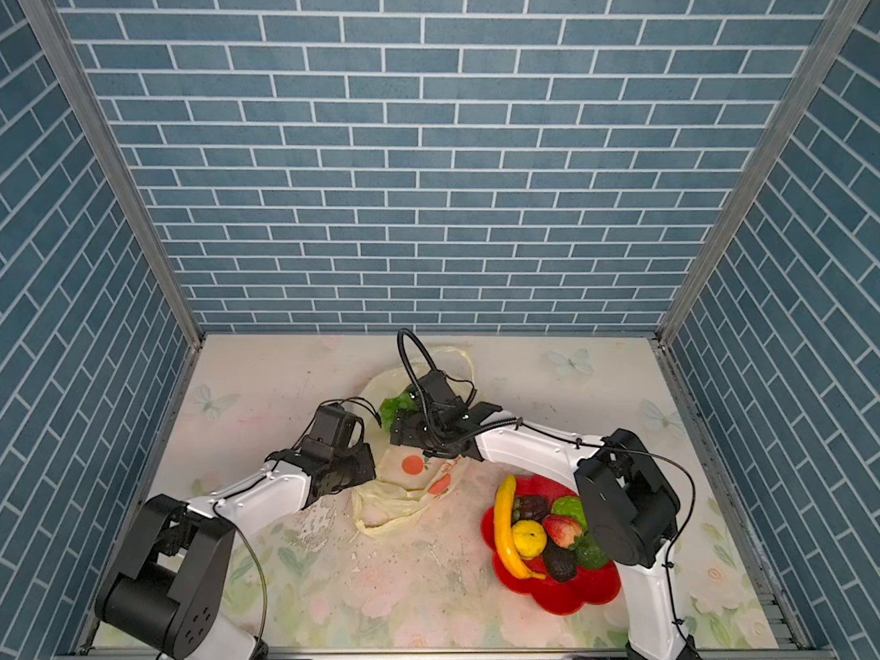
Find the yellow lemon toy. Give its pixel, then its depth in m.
(529, 538), 0.844 m
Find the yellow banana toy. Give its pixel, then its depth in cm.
(503, 503), 87.2 cm
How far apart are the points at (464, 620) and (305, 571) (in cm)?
28.6
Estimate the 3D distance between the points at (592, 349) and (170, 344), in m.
1.020
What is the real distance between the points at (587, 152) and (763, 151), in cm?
31.4
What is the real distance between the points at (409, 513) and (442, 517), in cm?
6.9
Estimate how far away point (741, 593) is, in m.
0.851
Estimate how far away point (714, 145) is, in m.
0.914
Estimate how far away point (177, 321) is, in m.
1.200
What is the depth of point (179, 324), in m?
1.205
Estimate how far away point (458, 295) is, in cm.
118.0
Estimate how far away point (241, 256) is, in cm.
109.5
